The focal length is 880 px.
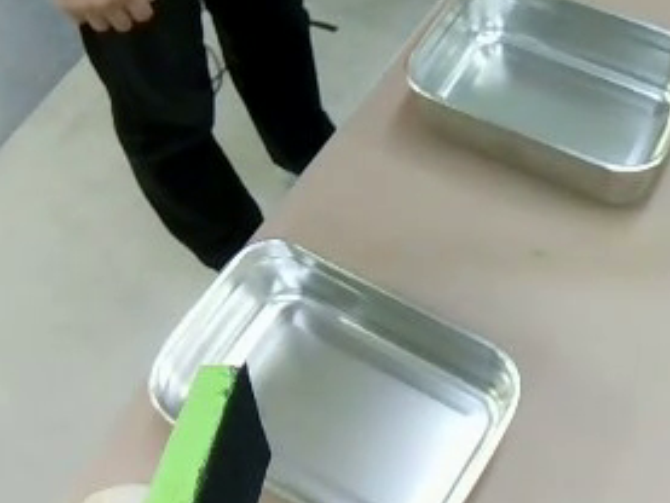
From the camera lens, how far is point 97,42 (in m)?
1.019

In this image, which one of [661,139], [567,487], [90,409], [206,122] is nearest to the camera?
[567,487]

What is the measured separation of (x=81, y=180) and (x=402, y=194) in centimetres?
133.6

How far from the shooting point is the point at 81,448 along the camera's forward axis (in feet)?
4.903

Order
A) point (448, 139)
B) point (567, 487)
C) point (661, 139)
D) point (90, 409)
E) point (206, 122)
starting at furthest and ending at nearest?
point (90, 409), point (206, 122), point (448, 139), point (661, 139), point (567, 487)

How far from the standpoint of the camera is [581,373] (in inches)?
19.82

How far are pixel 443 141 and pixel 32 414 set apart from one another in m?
1.193

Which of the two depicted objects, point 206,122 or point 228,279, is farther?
point 206,122

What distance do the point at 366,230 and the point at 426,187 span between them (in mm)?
51

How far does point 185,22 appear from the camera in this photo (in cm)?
102.4

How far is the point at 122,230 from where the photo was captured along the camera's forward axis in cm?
170.6

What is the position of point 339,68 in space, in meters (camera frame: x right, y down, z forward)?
(0.007, -0.386, 1.835)

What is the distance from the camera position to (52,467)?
4.870 ft

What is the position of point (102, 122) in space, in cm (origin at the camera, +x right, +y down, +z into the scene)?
(-50.9, -27.1, 185.6)

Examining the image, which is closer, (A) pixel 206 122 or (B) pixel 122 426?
(B) pixel 122 426

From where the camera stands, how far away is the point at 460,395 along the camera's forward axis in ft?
1.648

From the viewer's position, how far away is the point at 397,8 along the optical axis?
1898 millimetres

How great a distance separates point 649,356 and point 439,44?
0.833 feet

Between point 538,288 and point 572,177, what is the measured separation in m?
0.077

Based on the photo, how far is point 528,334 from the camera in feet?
1.707

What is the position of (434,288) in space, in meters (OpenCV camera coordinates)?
(0.061, 0.024, 0.544)

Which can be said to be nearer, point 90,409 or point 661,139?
point 661,139

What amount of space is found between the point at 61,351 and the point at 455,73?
3.928ft
